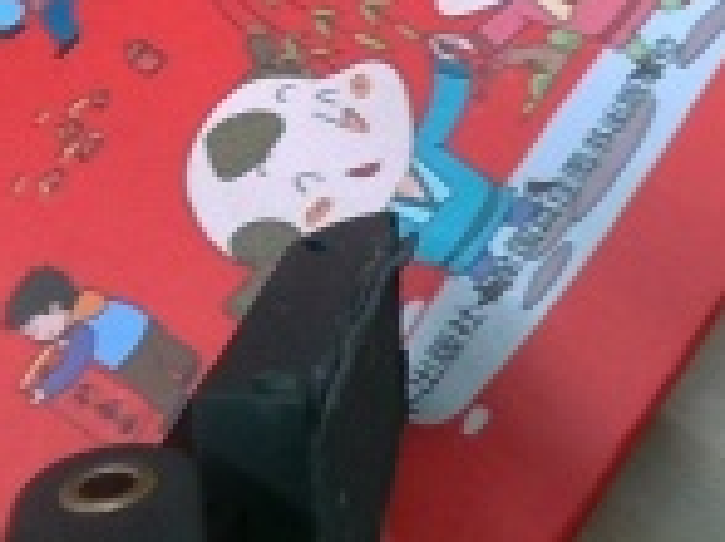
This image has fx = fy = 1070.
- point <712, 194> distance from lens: 0.11 metres
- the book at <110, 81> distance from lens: 0.13 metres
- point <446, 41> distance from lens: 0.12 metres
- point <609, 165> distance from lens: 0.11 metres
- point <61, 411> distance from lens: 0.12 metres
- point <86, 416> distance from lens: 0.12 metres
